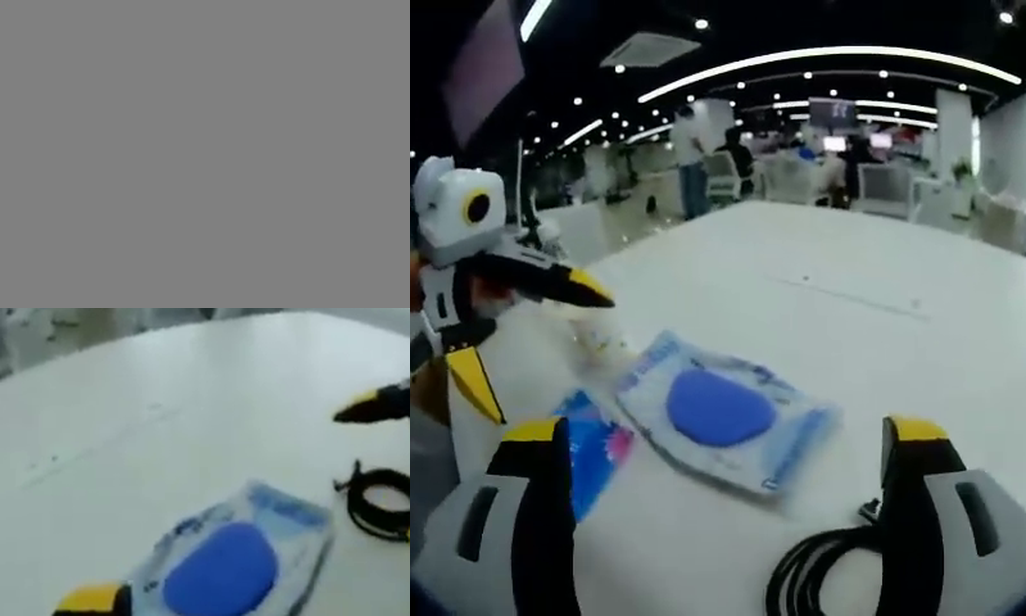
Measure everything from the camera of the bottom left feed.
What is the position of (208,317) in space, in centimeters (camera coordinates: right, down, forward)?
(-2.9, -125.7, 247.5)

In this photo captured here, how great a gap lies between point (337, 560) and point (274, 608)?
0.08 m

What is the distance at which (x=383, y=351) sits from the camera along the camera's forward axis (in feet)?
3.11

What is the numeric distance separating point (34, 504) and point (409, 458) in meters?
0.51

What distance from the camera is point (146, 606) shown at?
21.7 centimetres

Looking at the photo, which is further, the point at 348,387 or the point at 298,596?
the point at 348,387

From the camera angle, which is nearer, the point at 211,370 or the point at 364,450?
the point at 364,450

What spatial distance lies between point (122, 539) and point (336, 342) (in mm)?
1022

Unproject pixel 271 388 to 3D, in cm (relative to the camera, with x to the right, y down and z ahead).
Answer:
(12.8, -14.5, 58.1)

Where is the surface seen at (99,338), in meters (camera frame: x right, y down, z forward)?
(-1.230, -1.301, 3.025)

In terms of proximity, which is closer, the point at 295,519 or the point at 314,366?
the point at 295,519

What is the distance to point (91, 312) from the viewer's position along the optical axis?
2863 millimetres

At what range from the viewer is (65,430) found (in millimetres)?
470

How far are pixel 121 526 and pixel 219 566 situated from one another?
11.5 cm

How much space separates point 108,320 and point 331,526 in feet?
10.64

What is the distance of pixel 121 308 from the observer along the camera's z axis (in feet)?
9.09

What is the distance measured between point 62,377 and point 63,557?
1.869ft

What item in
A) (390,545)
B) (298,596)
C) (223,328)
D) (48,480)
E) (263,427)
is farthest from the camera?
(223,328)

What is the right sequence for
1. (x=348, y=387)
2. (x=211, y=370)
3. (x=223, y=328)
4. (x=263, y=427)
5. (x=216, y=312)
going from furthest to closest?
(x=216, y=312) → (x=223, y=328) → (x=211, y=370) → (x=348, y=387) → (x=263, y=427)

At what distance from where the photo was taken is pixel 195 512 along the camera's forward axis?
0.31 metres

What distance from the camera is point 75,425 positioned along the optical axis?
0.48 m

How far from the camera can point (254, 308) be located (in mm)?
2320

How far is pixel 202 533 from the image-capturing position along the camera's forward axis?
11.07 inches
